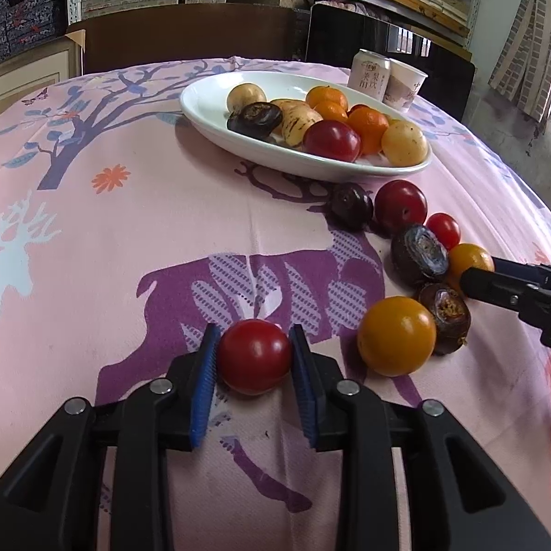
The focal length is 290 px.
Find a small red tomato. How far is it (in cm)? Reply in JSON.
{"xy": [253, 356], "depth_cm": 10.1}
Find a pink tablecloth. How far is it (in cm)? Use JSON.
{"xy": [72, 245], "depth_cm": 15.3}
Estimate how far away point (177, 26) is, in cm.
76.0
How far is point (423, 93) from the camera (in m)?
1.023
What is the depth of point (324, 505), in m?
0.083
